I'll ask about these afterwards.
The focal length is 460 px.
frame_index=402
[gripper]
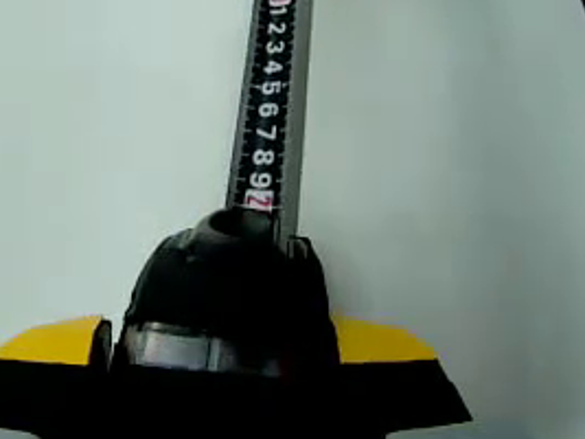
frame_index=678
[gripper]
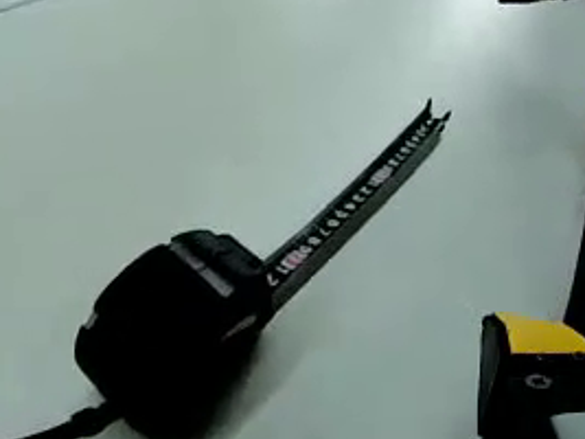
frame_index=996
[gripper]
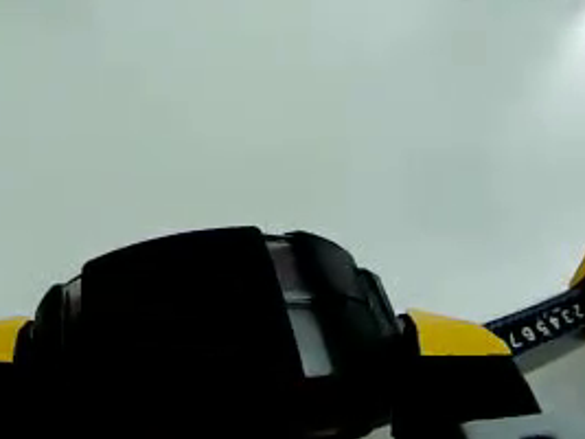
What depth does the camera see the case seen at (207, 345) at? 8 centimeters
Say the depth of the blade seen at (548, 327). 19 centimeters
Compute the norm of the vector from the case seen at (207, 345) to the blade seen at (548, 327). 18 centimeters
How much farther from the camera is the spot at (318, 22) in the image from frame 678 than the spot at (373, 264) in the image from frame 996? 29 centimeters
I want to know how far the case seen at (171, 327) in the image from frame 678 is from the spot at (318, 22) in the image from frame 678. 44 centimeters
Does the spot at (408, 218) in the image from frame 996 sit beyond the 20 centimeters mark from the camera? Yes
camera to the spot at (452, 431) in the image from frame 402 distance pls 7 centimeters
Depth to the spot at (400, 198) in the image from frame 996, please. 24 centimeters
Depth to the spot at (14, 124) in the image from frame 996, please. 20 centimeters
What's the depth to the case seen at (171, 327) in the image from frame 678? 15 centimeters
